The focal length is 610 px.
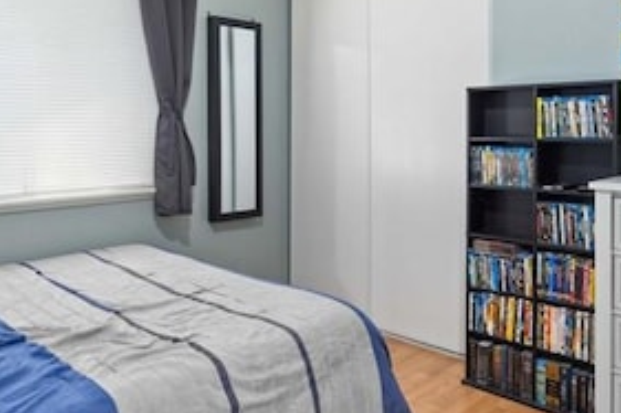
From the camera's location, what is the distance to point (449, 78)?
11.4ft

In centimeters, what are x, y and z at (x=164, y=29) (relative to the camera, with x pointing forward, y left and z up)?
(348, 87, 106)

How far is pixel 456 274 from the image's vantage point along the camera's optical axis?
3553 millimetres

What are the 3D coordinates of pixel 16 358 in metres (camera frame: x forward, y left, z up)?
(1.91, 0.92, -0.46)

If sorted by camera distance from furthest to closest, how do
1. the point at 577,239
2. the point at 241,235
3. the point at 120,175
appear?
1. the point at 241,235
2. the point at 120,175
3. the point at 577,239

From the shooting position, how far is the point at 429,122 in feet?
11.7

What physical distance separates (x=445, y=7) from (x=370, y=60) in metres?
0.60

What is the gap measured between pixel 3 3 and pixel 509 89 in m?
2.59

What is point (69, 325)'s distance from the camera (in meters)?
2.19

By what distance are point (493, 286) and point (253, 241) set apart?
173cm

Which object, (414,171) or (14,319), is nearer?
(14,319)

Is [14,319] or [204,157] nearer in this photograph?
[14,319]

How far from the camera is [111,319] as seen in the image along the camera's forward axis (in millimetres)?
2242

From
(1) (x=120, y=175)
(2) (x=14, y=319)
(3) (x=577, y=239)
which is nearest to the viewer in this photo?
(2) (x=14, y=319)

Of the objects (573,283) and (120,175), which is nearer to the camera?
(573,283)

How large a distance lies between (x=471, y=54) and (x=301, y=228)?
1743 mm

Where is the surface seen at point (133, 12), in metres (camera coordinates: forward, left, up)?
(3.45, 1.05, 1.16)

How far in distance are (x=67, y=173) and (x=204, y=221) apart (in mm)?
961

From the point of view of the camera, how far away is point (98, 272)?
2.86 meters

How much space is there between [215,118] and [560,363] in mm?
2367

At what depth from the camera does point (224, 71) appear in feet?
12.9

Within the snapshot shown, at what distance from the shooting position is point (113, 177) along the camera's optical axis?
3.50 meters

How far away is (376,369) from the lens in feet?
7.84
